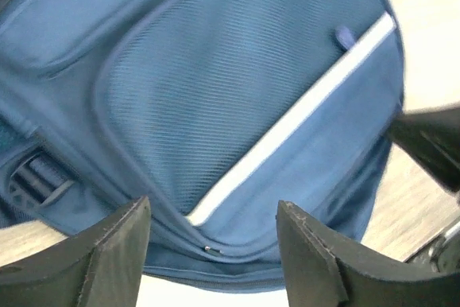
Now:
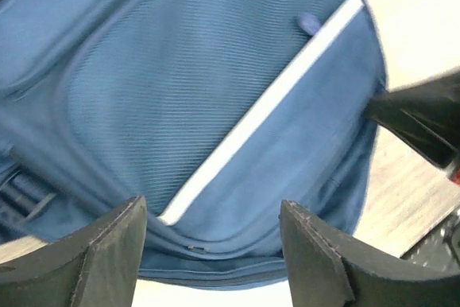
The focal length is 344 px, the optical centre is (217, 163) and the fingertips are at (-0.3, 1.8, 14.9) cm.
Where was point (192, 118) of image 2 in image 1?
[228, 119]
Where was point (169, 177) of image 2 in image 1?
[199, 177]
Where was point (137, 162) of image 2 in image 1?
[170, 159]
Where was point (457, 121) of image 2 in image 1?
out of view
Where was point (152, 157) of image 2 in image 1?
[185, 155]
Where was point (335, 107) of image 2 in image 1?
[360, 122]
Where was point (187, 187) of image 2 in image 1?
[215, 188]
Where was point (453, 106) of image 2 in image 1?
out of view
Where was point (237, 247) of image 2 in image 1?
[250, 252]
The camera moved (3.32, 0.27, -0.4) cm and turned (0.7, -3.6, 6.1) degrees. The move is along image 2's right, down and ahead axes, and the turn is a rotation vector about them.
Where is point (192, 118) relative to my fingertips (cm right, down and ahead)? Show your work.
In image 1: (228, 119)
Lens distortion: small
With the camera's turn undone = (228, 119) rotated by (-0.7, 3.6, -6.1) degrees = (245, 121)
Parallax in x = 245 − 192 = 53 px
Pixels from centre = 245 − 217 = 28 px
Depth = (focal length × move right − pixels from centre × move ahead) / parallax = (344 × 3.32 − 28 × (-0.4)) / 53 = (1142.08 − (-11.2)) / 53 = 1153.28 / 53 = 21.8 cm
Right of the camera = (x − centre x) × depth / focal length = (192 − 217) × 21.8 / 344 = -1.6 cm
Down from the camera = (y − centre y) × depth / focal length = (118 − 163) × 21.8 / 344 = -2.9 cm
Offset = (right, down, depth) − fingertips = (-1.6, -2.9, 21.8) − (-0.3, 1.8, 14.9) = (-1.3, -4.7, 6.9) cm
Between the fingers? no
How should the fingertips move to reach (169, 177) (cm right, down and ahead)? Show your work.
In image 1: (199, 177)
Lens distortion: small
With the camera's turn undone = (199, 177) rotated by (-0.7, 3.6, -6.1) degrees = (222, 182)
Parallax in x = 222 − 169 = 53 px
Pixels from centre = 222 − 217 = 5 px
Depth = (focal length × move right − pixels from centre × move ahead) / parallax = (344 × 3.32 − 5 × (-0.4)) / 53 = (1142.08 − (-2)) / 53 = 1144.08 / 53 = 21.6 cm
Right of the camera = (x − centre x) × depth / focal length = (169 − 217) × 21.6 / 344 = -3.0 cm
Down from the camera = (y − centre y) × depth / focal length = (177 − 163) × 21.6 / 344 = 0.9 cm
Offset = (right, down, depth) − fingertips = (-3.0, 0.9, 21.6) − (-0.3, 1.8, 14.9) = (-2.7, -0.9, 6.7) cm
Between the fingers? no
